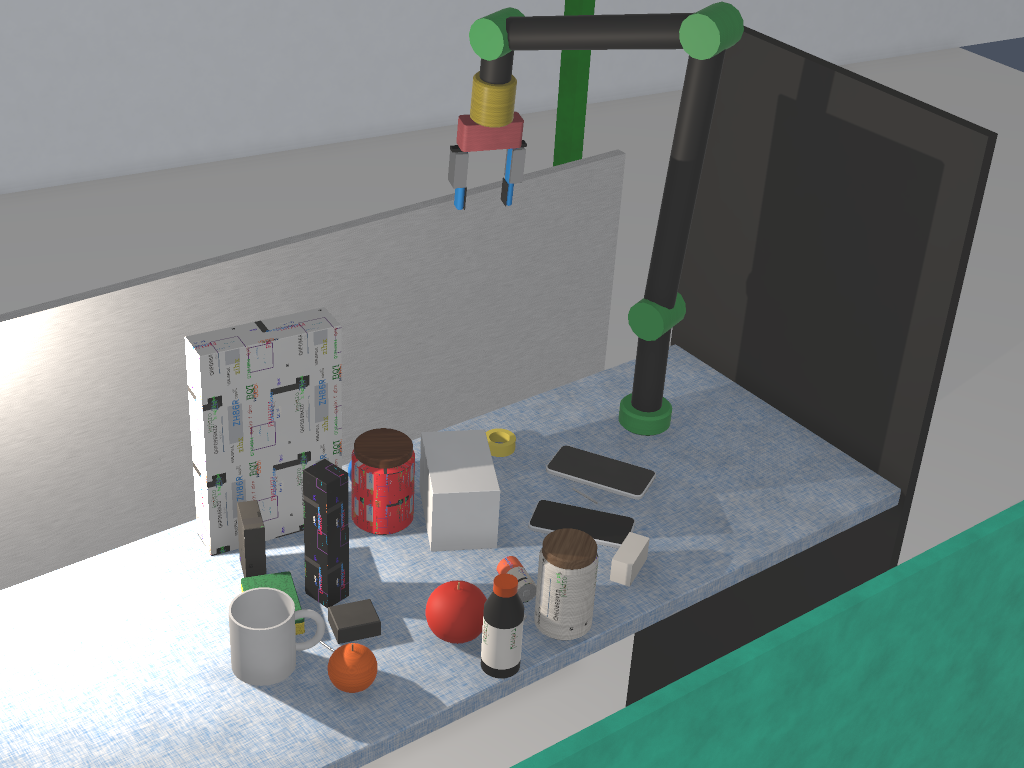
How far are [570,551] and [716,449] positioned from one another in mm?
522

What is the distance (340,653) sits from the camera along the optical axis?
189.9 cm

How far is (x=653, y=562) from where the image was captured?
2.168 meters

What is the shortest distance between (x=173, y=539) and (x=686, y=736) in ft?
2.839

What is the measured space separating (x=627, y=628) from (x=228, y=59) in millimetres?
3553

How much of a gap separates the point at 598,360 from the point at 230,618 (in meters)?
1.156

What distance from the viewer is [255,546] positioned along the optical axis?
2044 millimetres

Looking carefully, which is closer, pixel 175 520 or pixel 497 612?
pixel 497 612

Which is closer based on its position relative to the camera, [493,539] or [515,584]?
[515,584]

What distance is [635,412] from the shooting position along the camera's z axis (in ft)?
7.964

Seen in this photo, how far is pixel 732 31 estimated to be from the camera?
2.096 meters

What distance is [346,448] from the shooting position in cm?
258.7

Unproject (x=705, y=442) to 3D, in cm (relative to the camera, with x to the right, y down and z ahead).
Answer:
(30.0, 9.1, 243.0)

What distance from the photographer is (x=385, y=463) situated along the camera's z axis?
2.121m

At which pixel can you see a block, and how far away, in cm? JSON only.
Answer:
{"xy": [354, 621], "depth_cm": 199.2}

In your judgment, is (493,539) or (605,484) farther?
(605,484)

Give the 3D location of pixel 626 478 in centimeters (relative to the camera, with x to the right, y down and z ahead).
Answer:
(17.0, 14.0, 232.2)

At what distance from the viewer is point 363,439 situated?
7.081ft
